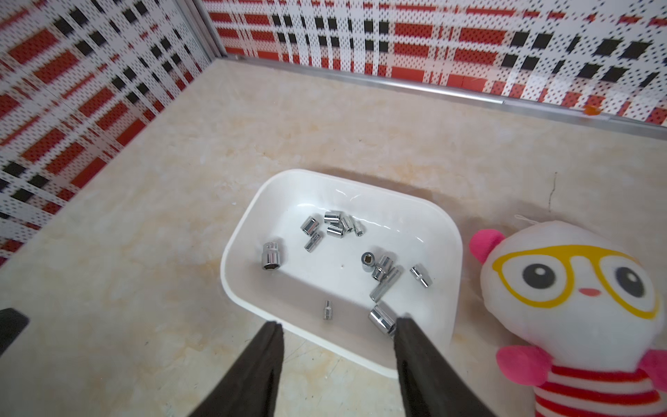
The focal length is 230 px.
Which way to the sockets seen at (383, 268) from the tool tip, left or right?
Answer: Right.
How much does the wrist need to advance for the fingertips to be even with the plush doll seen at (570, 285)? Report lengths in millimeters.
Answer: 81 mm.
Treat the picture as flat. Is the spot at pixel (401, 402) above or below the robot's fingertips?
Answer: Below.
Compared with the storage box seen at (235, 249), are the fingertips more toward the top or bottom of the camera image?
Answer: Bottom.
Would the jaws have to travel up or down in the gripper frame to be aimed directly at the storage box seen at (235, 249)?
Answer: Down.
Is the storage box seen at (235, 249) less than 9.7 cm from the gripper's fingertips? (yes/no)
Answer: No.
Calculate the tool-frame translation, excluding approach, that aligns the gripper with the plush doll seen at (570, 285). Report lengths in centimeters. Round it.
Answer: 19 cm to the right; 5 cm down.
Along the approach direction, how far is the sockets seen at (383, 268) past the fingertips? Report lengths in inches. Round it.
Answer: 6 in.
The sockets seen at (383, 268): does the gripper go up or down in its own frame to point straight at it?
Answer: Down.
